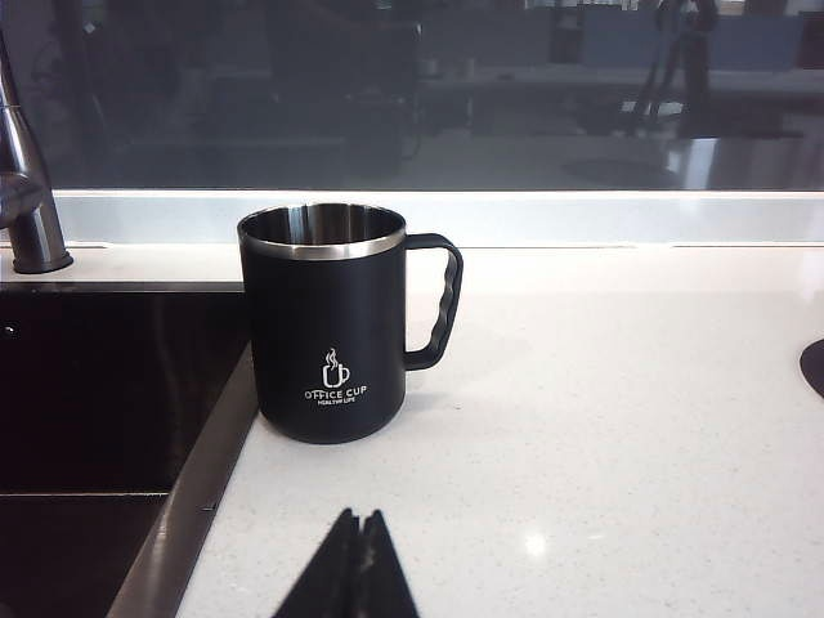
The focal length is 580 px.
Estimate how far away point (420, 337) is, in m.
0.424
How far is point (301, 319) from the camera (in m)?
0.276
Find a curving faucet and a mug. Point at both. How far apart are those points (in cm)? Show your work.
Curving faucet: pixel (27, 200), depth ≈ 50.4 cm
Mug: pixel (325, 264), depth ≈ 26.4 cm
Difference in the image plane ≈ 30.2 cm
Depth difference = 50.4 - 26.4 = 24.0 cm
Total distance = sqrt(difference in the image plane^2 + depth difference^2) = sqrt(30.2^2 + 24.0^2) = 38.6 cm
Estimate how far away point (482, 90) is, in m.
0.581
